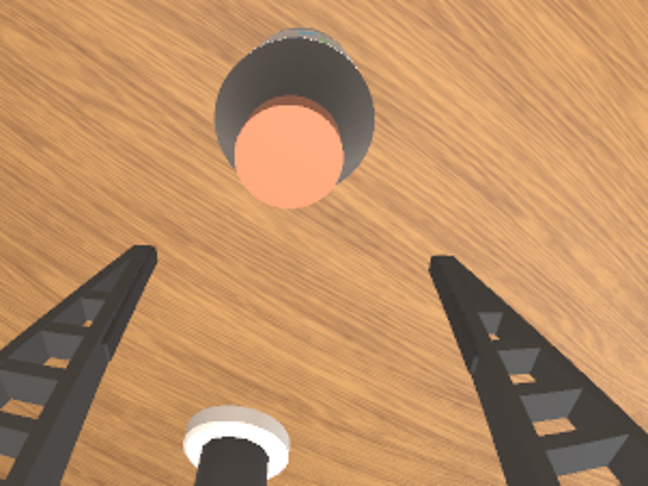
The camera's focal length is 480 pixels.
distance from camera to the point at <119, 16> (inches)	9
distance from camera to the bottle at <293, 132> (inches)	5
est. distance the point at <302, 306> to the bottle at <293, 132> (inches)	8
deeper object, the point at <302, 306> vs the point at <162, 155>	point at <302, 306>
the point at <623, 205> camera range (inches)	11
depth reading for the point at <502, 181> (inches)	11
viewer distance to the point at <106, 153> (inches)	11
